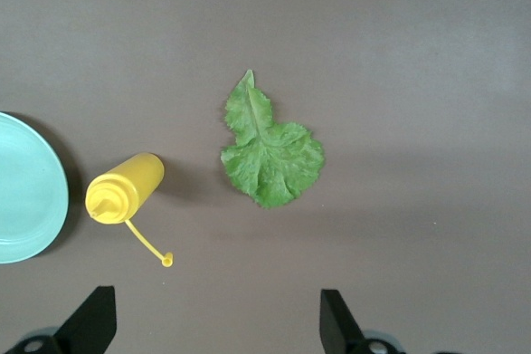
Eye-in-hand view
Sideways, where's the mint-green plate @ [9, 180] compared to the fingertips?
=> 288 mm to the left
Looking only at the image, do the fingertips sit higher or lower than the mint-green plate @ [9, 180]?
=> lower
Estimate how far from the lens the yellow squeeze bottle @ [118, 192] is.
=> 306 mm
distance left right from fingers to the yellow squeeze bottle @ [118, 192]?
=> 98 mm to the left
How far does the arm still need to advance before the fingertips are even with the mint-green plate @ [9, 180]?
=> 288 mm
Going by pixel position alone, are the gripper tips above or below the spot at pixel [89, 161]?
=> below
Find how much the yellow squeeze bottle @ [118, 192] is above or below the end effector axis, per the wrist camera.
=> 23 mm up
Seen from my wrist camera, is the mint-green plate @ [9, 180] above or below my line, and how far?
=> 12 mm up
